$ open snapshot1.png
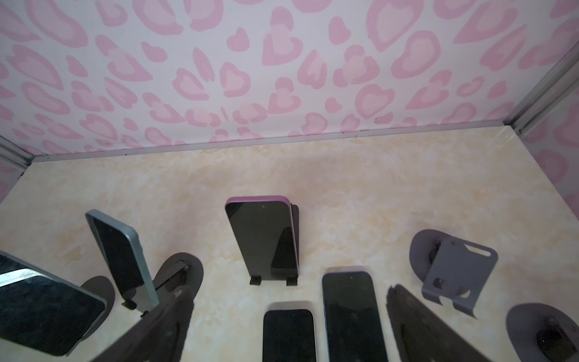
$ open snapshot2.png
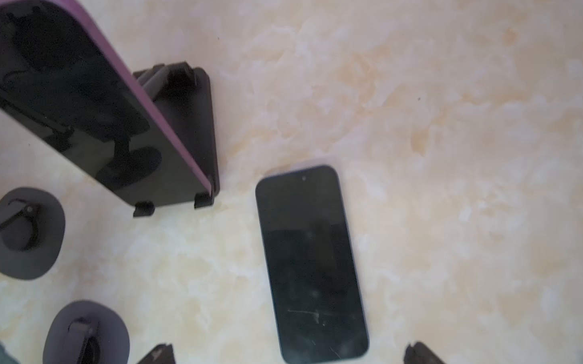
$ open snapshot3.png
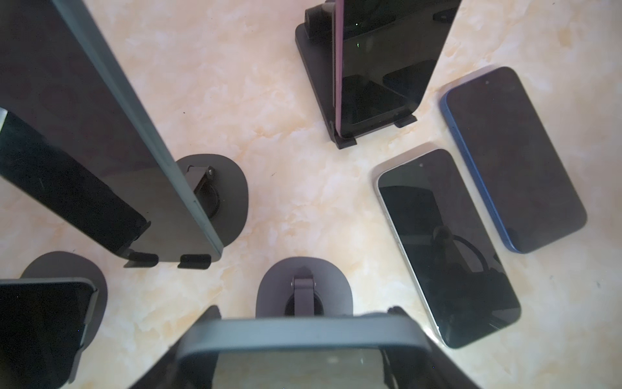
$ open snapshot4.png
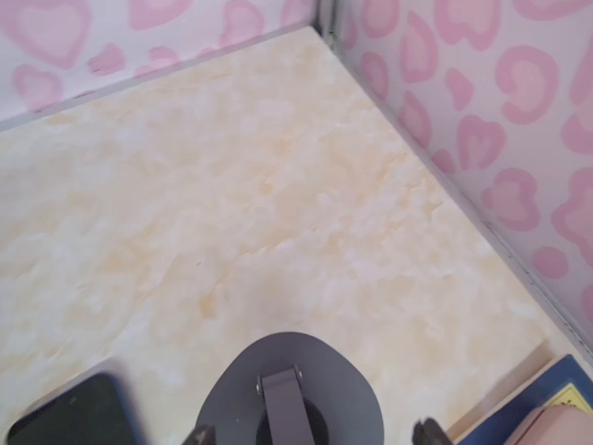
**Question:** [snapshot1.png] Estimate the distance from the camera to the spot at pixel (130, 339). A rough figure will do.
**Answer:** 66 millimetres.

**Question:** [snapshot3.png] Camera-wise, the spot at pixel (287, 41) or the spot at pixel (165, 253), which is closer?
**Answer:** The spot at pixel (165, 253).

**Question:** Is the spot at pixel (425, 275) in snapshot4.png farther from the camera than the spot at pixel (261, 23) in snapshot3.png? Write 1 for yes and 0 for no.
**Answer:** 1

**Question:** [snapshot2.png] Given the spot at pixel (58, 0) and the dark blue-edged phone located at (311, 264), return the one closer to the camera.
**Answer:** The spot at pixel (58, 0).

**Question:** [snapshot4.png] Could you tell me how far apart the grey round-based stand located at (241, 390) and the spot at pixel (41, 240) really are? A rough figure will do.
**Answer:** 238 millimetres.

